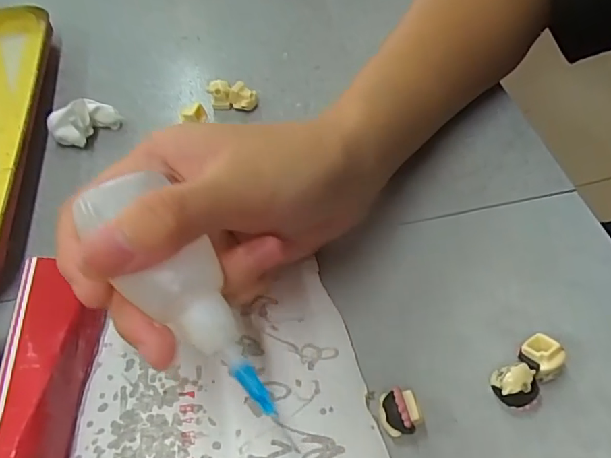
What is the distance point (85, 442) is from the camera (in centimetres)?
18.6

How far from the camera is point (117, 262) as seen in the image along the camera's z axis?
0.14m

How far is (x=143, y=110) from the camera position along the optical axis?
0.993 ft

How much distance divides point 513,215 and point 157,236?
7.06 inches

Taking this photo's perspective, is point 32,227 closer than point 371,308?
No

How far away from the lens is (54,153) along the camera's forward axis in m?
0.28

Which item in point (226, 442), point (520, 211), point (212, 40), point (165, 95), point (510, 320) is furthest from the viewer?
point (212, 40)

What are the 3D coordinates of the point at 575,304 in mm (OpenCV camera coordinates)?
(119, 33, 217)

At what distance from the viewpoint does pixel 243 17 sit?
36.1 cm

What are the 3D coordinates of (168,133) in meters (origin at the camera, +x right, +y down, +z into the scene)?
(-0.052, -0.036, 0.187)

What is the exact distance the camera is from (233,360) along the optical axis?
6.00 inches

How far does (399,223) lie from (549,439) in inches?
4.30

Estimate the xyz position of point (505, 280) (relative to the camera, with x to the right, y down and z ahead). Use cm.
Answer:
(9.2, 2.4, 22.6)

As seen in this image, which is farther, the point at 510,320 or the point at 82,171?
the point at 82,171

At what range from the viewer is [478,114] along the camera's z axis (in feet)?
0.94

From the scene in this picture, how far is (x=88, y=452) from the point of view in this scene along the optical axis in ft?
0.60

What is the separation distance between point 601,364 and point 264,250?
5.74 inches

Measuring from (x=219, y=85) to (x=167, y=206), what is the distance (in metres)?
0.16

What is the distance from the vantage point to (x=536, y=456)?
0.18m

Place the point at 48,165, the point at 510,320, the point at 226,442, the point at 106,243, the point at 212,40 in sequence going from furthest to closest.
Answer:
the point at 212,40 > the point at 48,165 > the point at 510,320 > the point at 226,442 > the point at 106,243

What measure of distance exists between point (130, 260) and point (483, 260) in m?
0.16

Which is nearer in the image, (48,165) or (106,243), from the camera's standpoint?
(106,243)

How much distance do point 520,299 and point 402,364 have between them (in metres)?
0.06
